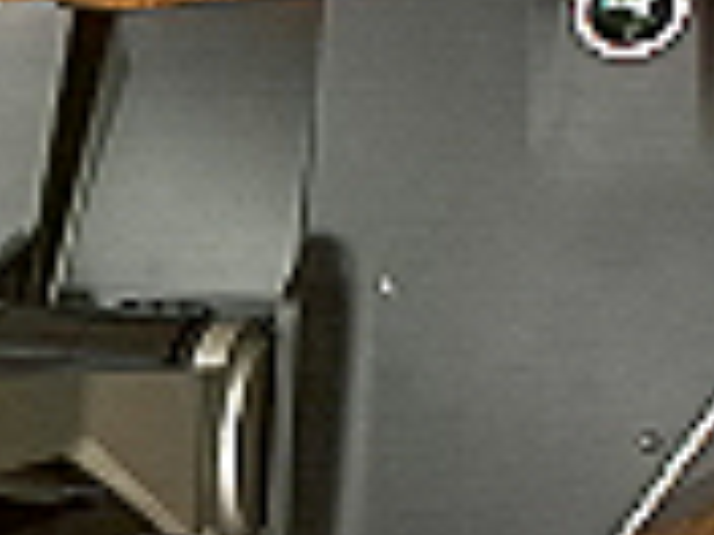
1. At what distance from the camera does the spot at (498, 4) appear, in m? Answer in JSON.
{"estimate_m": 0.438}
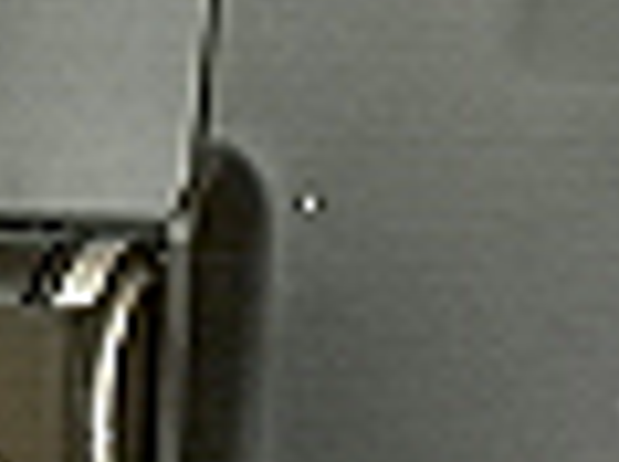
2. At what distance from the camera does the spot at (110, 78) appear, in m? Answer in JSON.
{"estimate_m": 0.492}
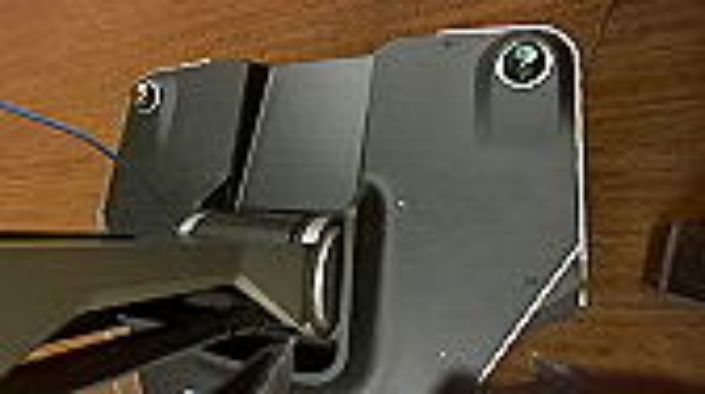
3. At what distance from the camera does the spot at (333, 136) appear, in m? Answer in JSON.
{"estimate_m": 0.514}
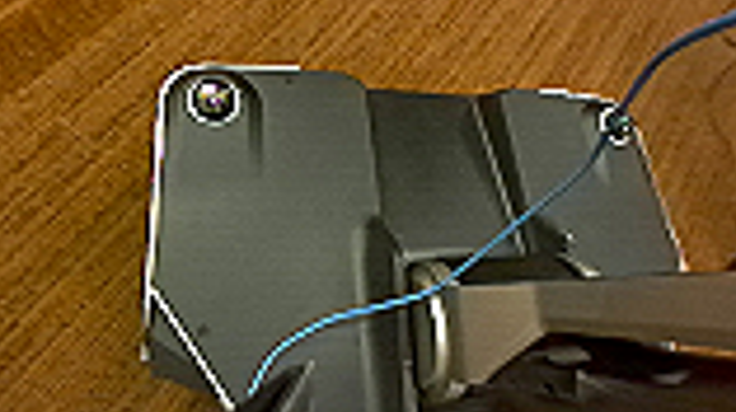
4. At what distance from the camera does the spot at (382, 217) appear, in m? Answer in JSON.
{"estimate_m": 0.462}
